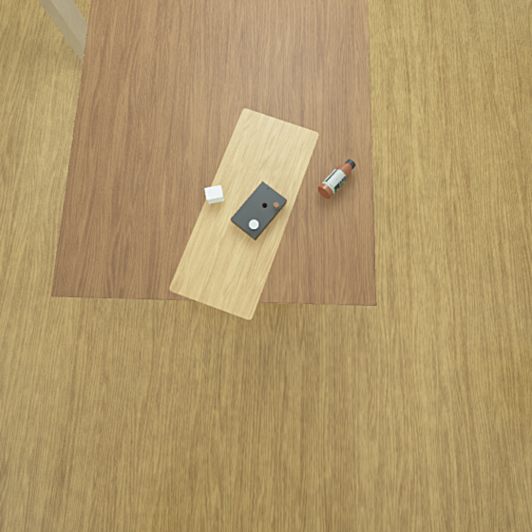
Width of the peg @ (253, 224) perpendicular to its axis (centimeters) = 2.6
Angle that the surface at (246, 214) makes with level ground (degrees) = 0
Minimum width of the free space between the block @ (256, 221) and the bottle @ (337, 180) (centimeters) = 9.8
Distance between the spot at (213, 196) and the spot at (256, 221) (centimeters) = 14.8
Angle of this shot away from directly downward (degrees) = 9
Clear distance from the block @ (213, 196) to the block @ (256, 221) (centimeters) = 5.7
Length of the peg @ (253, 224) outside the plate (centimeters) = 1.2
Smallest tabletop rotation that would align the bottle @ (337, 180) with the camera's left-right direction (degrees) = 47
